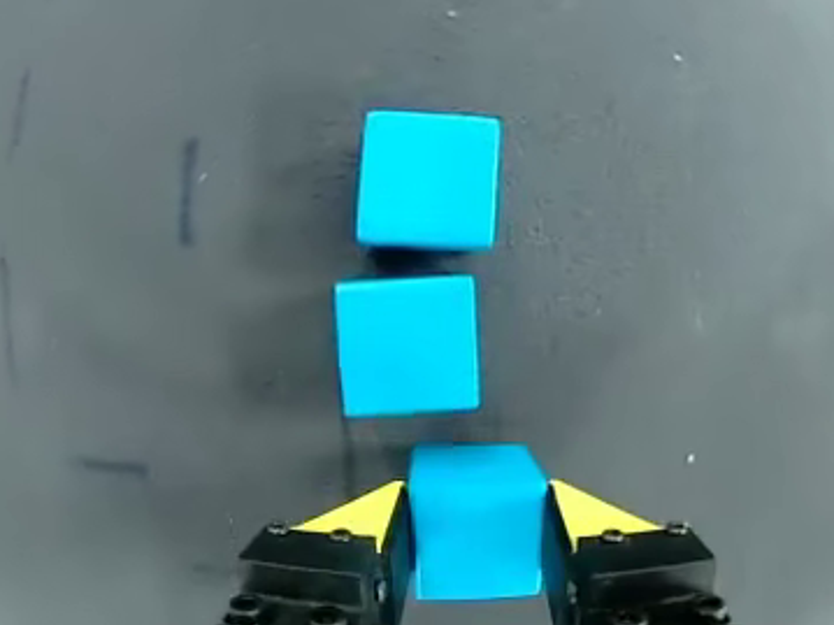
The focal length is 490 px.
breadth of the small blue cube seen at (430, 166): 3.0 cm
